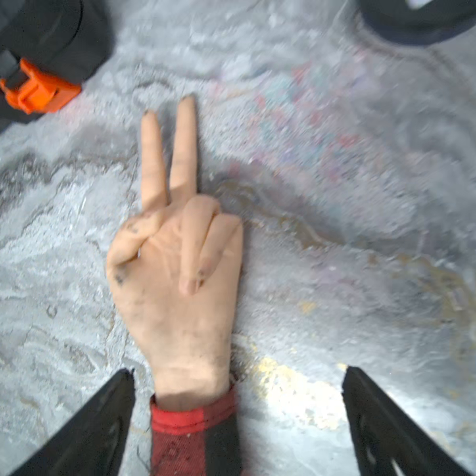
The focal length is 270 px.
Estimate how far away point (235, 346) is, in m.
0.187
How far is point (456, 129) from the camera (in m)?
0.148
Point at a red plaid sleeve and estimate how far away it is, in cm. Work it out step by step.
Position in the image: (195, 437)
Edges: (152, 438), (237, 431)
Size in pixels = sqrt((237 - 152)^2 + (438 - 431)^2) = 85 px
Physical size ≈ 5.0 cm
Distance = focal length * physical size / size in pixels = 270 * 5.0 / 85 = 15.9 cm
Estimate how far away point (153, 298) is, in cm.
16.5
